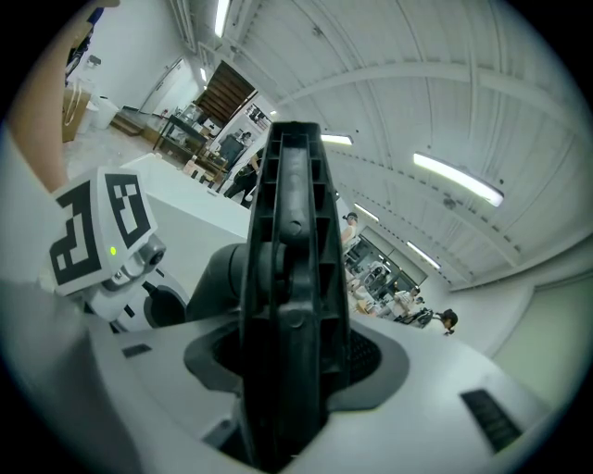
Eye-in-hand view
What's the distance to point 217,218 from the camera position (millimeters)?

around 988mm

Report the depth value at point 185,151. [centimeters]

around 251.1cm

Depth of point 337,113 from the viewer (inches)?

around 83.3in

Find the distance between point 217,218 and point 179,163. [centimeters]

around 322.9cm

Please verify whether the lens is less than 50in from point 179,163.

no

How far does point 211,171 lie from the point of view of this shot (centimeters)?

around 327.4cm

